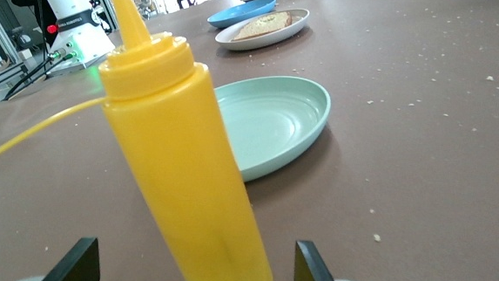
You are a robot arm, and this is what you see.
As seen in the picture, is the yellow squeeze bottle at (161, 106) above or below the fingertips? The yellow squeeze bottle at (161, 106) appears above the fingertips in the picture.
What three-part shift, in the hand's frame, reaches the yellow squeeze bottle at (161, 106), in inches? Shift 0.5 in to the left, 2.8 in up and 1.3 in back.
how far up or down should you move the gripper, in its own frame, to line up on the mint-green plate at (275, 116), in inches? The mint-green plate is 1.8 in up.
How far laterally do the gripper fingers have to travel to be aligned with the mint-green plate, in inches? Approximately 2.8 in to the right.
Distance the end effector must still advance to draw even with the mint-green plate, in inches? Close to 8.3 in.
